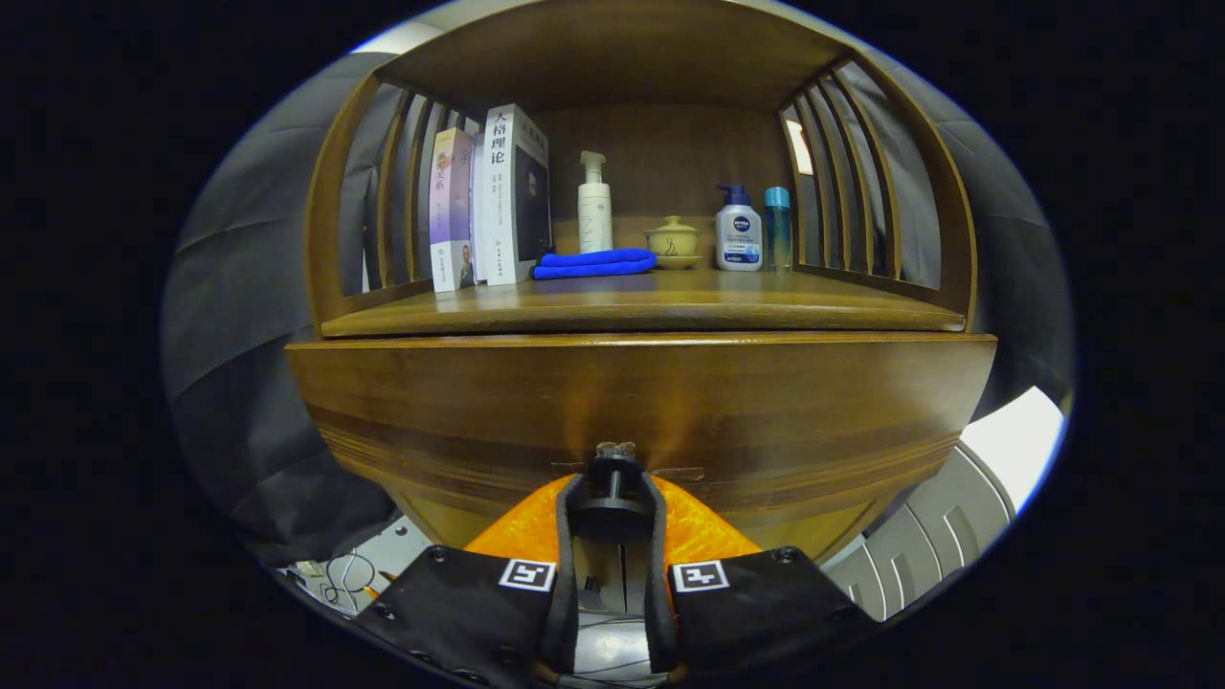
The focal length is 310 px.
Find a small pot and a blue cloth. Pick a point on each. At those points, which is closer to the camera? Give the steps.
Small pot: pixel (674, 237), depth ~ 37.1 cm
Blue cloth: pixel (623, 261), depth ~ 33.0 cm
Compare the depths: 33.0 < 37.1
Closer: blue cloth
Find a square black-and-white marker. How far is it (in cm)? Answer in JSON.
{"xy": [695, 575], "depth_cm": 6.3}
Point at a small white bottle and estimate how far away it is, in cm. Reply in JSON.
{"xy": [738, 221], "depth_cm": 35.3}
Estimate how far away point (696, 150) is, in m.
0.393
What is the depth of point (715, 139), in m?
0.378
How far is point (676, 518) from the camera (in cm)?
10.4
